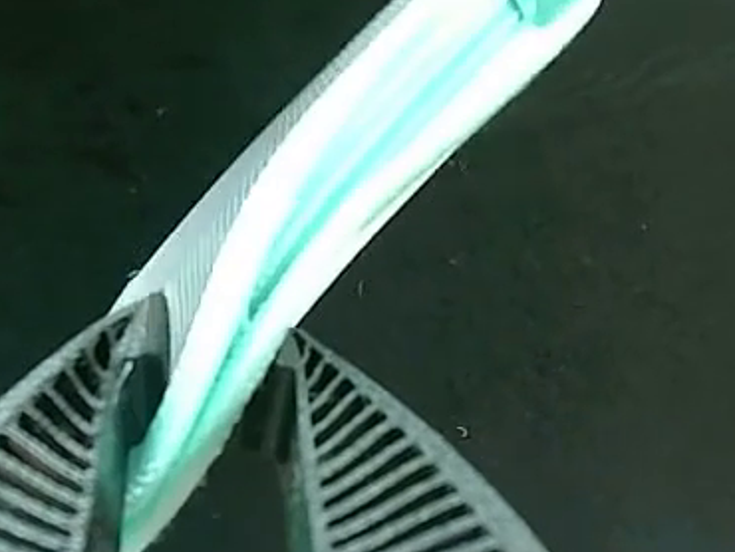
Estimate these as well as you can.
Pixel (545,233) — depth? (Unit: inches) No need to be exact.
15 in
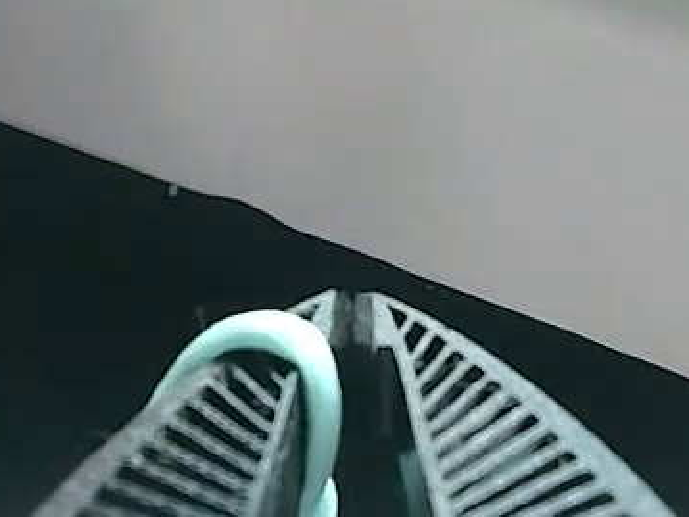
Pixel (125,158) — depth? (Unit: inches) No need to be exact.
24 in
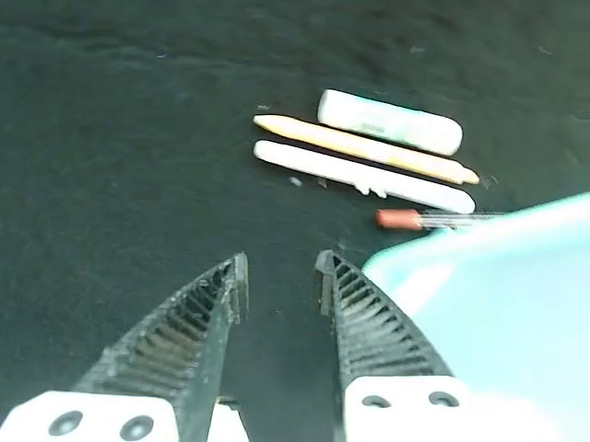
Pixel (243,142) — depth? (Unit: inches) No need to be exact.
12 in
